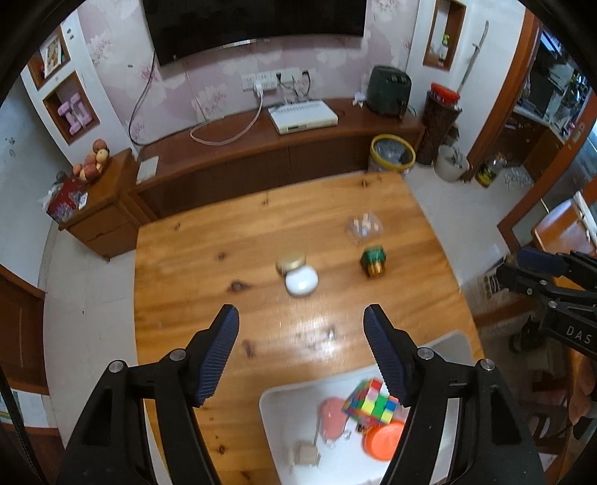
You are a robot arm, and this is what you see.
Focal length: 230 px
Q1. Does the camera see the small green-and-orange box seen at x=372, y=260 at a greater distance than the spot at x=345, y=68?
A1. no

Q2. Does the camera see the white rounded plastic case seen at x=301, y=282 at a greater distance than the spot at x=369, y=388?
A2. yes

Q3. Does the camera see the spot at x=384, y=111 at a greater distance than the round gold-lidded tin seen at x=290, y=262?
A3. yes

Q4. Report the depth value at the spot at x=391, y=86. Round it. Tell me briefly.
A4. Along the camera's viewing axis, the spot at x=391, y=86 is 93cm out.

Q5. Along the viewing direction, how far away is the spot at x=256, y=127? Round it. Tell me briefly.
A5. The spot at x=256, y=127 has a depth from the camera of 106cm.

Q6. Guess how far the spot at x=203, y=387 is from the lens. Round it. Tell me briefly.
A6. Measured from the camera, the spot at x=203, y=387 is 7cm away.

